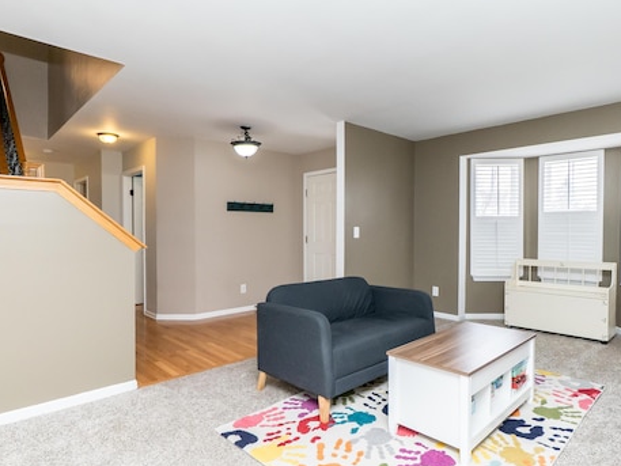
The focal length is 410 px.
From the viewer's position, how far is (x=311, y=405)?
273 cm

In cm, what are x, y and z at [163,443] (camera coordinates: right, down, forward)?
(-82, 118, 225)

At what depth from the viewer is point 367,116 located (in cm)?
441

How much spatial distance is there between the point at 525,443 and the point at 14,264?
322cm

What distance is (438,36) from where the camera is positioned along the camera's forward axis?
2638 millimetres

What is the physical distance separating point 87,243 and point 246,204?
3.16 metres

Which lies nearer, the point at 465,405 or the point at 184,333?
the point at 465,405

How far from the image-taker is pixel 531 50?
9.32 ft

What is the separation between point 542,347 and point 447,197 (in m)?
2.14

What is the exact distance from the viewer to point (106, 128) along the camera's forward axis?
497 cm

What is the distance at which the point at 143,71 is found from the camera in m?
3.26

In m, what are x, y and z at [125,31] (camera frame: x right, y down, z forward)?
(-1.16, -1.26, 2.64)

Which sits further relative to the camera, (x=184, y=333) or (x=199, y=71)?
(x=184, y=333)

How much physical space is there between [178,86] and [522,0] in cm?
263

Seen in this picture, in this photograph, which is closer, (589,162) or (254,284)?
(589,162)

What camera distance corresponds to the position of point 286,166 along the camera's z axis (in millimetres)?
6467

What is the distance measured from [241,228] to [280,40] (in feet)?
11.5

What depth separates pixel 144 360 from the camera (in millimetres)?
3717

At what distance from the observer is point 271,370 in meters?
2.85

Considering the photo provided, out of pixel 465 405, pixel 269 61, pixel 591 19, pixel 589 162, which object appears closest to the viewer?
pixel 465 405

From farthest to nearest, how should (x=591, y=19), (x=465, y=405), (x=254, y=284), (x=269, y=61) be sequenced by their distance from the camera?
(x=254, y=284)
(x=269, y=61)
(x=591, y=19)
(x=465, y=405)

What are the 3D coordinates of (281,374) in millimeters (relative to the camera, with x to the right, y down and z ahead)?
(-195, 979, 2768)

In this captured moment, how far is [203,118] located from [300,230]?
98.4 inches
